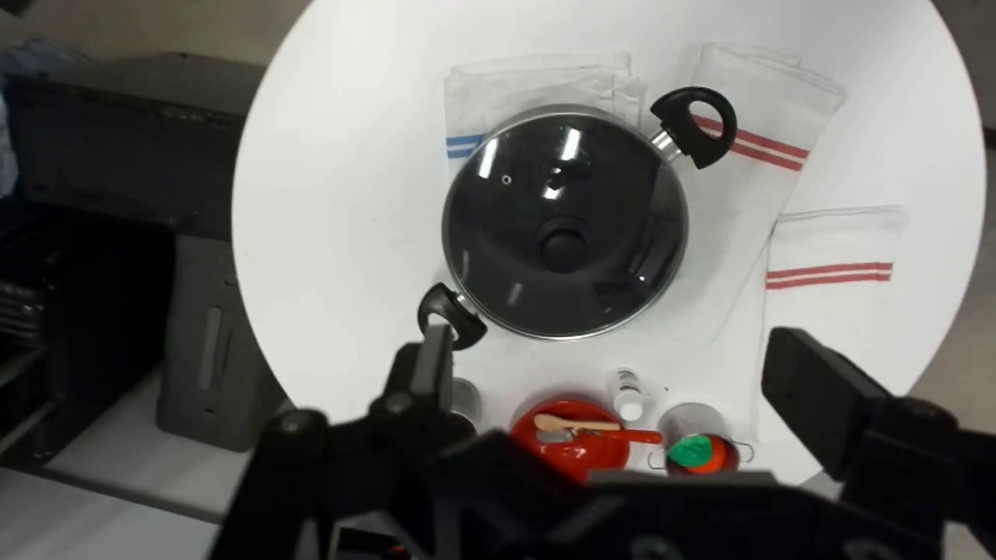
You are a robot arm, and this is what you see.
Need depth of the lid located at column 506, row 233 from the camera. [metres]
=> 0.597 metres or so.
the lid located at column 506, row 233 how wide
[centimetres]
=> 24.2 centimetres
